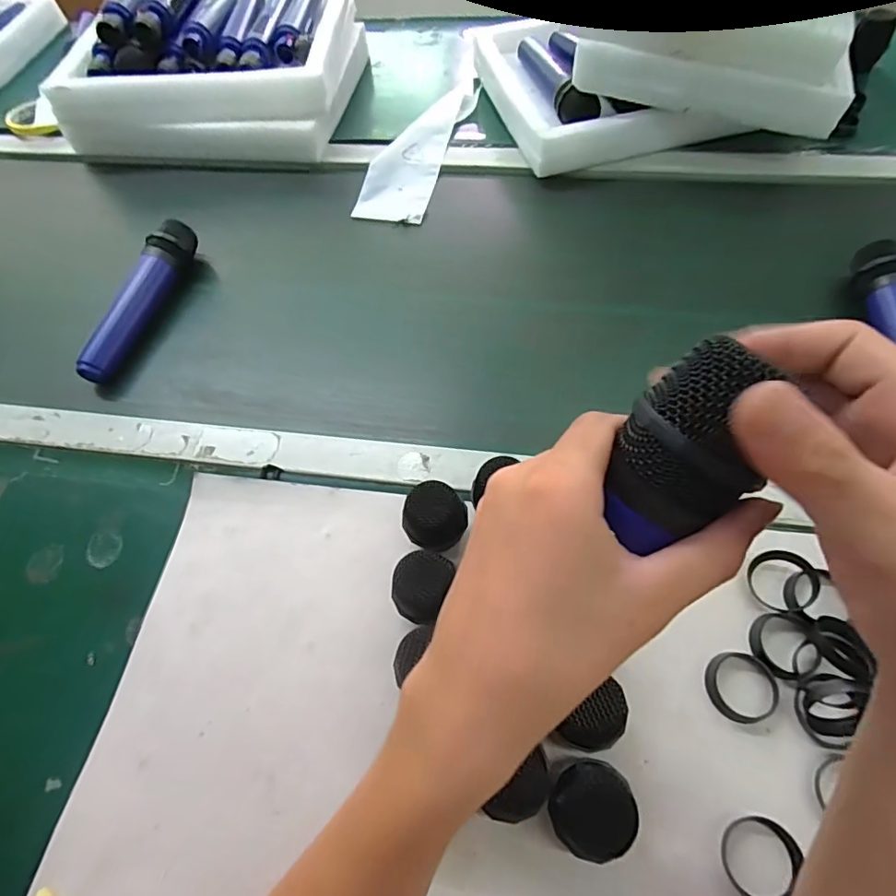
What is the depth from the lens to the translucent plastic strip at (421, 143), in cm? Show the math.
Edges: (470, 47), (389, 222)
Physical size parallel to the image plane ≈ 25.3 cm
Apparent size = √((470 - 389)² + (222 - 47)²) = 193 px
Focal length ≈ 530 px
Depth = focal length × physical size / apparent size = 530 × 25.3 / 193 = 69.5 cm
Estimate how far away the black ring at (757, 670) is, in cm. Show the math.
Edges: (705, 688), (779, 688)
Physical size parallel to the image plane ≈ 4.9 cm
Apparent size = 779 - 705 = 74 px
Depth = focal length × physical size / apparent size = 530 × 4.9 / 74 = 35.1 cm
